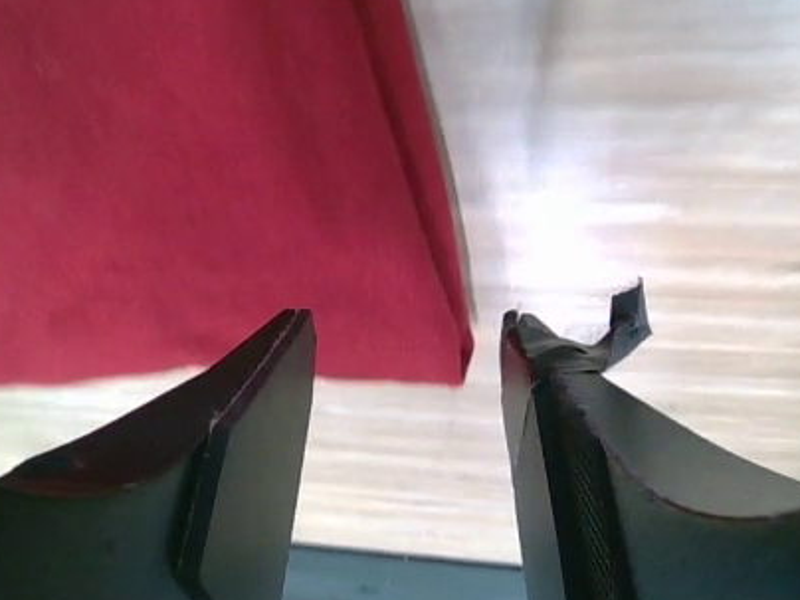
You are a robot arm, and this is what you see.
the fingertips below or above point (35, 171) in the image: Below.
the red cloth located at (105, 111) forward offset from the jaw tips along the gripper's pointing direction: 4.5cm.
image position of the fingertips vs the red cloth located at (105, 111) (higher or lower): Lower.
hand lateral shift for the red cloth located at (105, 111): 6.6cm left.
